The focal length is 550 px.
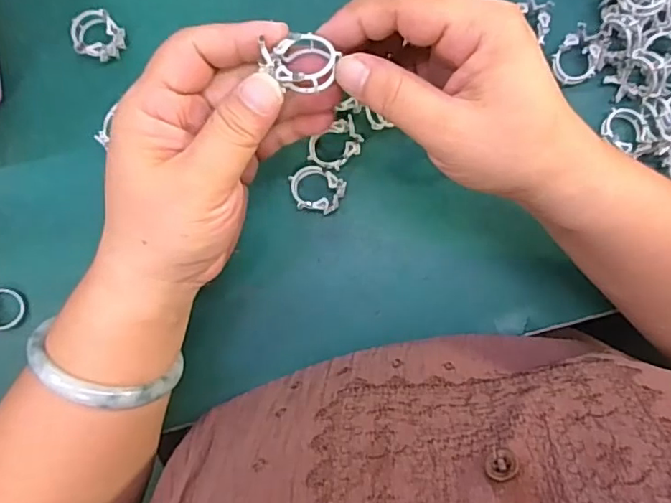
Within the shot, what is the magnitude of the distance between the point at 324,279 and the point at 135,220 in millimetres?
123

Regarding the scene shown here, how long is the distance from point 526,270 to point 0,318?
0.301m

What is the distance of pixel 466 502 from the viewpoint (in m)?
0.190

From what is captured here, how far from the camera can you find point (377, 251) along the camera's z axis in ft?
1.059

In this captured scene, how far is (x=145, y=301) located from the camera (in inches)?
9.53

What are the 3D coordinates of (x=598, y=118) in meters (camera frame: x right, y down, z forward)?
(0.159, -0.081, 0.321)

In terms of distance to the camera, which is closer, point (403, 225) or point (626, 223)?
point (626, 223)

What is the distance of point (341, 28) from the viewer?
0.735ft

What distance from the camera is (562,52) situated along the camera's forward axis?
1.041 feet

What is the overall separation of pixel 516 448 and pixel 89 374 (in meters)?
0.183

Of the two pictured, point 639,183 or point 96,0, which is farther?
point 96,0

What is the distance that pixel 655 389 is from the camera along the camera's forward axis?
0.215 m

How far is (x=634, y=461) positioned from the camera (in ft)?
0.609

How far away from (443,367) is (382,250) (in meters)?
0.083

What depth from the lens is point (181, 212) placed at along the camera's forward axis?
22.2cm

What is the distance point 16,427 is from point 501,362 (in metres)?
0.231

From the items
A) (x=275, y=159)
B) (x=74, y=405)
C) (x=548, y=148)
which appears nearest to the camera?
(x=548, y=148)

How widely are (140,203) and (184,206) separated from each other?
1.8 centimetres

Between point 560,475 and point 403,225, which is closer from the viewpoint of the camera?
point 560,475

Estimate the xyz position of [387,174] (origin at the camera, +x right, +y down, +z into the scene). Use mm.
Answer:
(31, -46, 323)

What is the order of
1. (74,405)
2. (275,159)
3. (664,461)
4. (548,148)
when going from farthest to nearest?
(275,159) → (74,405) → (548,148) → (664,461)

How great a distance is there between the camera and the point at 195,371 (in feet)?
1.038

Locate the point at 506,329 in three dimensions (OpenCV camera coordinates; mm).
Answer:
(100, 46, 315)
